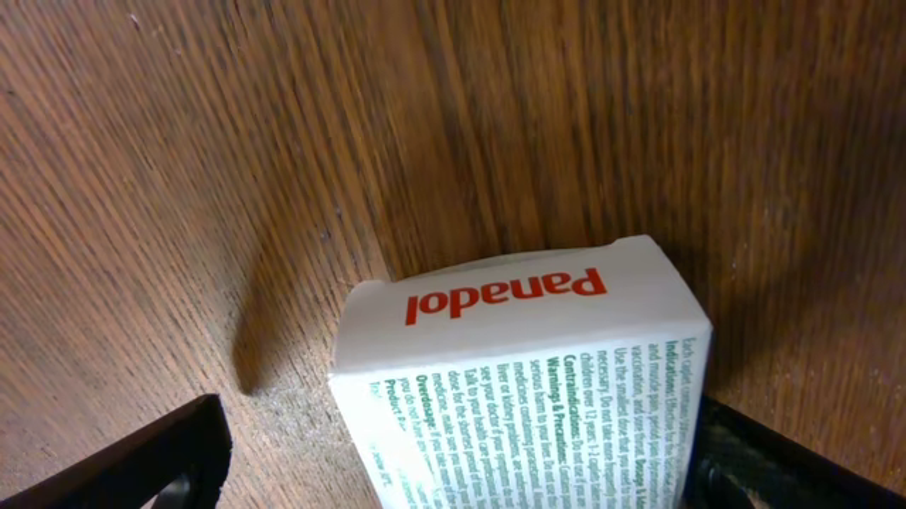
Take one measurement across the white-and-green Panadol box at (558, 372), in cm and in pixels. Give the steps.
Real size ≈ 4.9 cm
Edges: (330, 372), (704, 372)
Size in pixels = 704 − 330 = 374 px
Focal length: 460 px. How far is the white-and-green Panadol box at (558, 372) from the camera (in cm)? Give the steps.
Depth = focal length × real size / size in pixels = 460 × 4.9 / 374 = 6.0 cm
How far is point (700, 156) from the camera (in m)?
0.08
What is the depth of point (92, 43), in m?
0.07
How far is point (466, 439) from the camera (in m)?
0.07
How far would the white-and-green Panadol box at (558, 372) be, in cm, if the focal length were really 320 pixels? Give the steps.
Depth = focal length × real size / size in pixels = 320 × 4.9 / 374 = 4.2 cm
